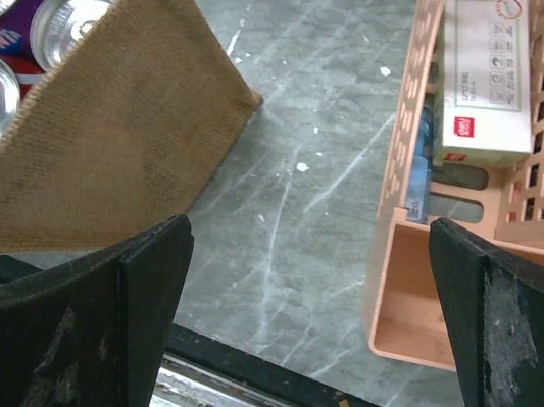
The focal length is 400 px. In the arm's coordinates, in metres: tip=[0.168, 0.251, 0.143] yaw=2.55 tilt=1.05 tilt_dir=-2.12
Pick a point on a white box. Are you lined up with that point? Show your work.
White box: at (482, 111)
Spot straight below the gripper: (333, 232)
Offset right in the picture ≈ 0.094 m
Offset up in the picture ≈ 0.073 m
Picture right, in the arm's axes = (cos(yaw), sin(yaw)) = (cos(2.55), sin(2.55)) = (-0.830, 0.558)
Picture up, in the arm's axes = (-sin(yaw), cos(yaw)) = (-0.558, -0.830)
Move = offset right × picture right + offset up × picture up = 0.094 × (-0.830, 0.558) + 0.073 × (-0.558, -0.830) = (-0.119, -0.008) m
Goal = tip + move = (0.168, 0.251) + (-0.119, -0.008) = (0.049, 0.243) m
Length of the move = √((-0.119)² + (-0.008)²) = 0.119 m
Lined up (within 0.02 m)? 0.119 ≥ 0.02, so no
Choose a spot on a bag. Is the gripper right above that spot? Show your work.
Bag: at (118, 139)
Spot straight below the gripper: (333, 232)
Offset right in the picture ≈ -0.100 m
Offset up in the picture ≈ 0.041 m
Picture right, in the arm's axes = (cos(yaw), sin(yaw)) = (cos(2.55), sin(2.55)) = (-0.830, 0.558)
Picture up, in the arm's axes = (-sin(yaw), cos(yaw)) = (-0.558, -0.830)
Move = offset right × picture right + offset up × picture up = -0.100 × (-0.830, 0.558) + 0.041 × (-0.558, -0.830) = (0.060, -0.090) m
Goal = tip + move = (0.168, 0.251) + (0.060, -0.090) = (0.228, 0.161) m
Length of the move = √(0.060² + (-0.090)²) = 0.108 m
Lined up (within 0.02 m)? 0.108 ≥ 0.02, so no
